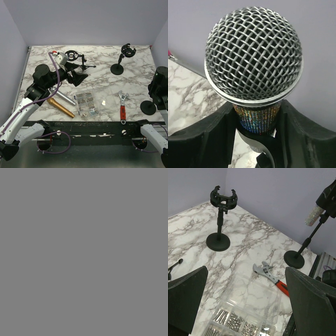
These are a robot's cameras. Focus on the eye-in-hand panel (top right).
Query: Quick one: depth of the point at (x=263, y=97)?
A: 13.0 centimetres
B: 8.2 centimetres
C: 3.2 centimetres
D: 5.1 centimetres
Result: B
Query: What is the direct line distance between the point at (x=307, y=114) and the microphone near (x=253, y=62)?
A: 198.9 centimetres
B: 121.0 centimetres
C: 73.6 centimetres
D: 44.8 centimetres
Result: D
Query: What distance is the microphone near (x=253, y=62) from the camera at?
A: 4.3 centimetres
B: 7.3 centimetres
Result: B
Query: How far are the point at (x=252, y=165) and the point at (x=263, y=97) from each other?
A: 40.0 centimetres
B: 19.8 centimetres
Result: A
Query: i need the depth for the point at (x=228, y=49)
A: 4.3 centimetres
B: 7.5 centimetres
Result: B
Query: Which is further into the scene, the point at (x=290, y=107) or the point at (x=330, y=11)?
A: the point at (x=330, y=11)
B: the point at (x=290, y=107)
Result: A
